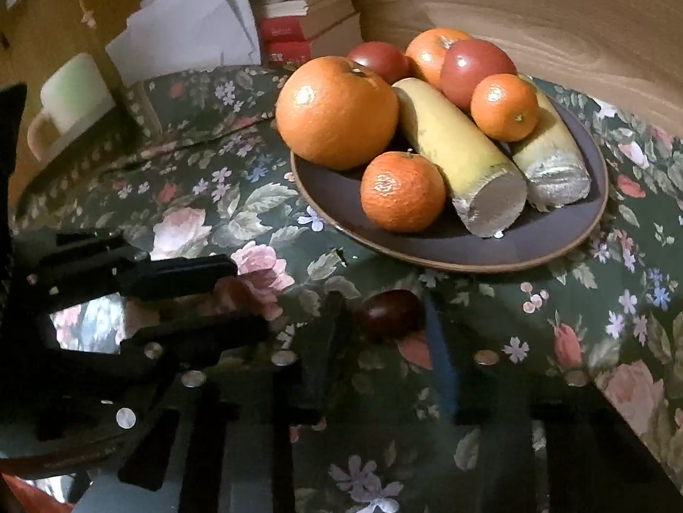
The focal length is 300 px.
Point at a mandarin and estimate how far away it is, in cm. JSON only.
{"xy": [402, 188], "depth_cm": 11.8}
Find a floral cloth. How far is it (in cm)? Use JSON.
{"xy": [193, 201], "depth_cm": 17.7}
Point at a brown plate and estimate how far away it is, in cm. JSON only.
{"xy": [537, 238], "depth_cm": 12.5}
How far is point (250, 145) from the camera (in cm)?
20.7
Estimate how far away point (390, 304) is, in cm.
11.4
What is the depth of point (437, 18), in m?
0.259
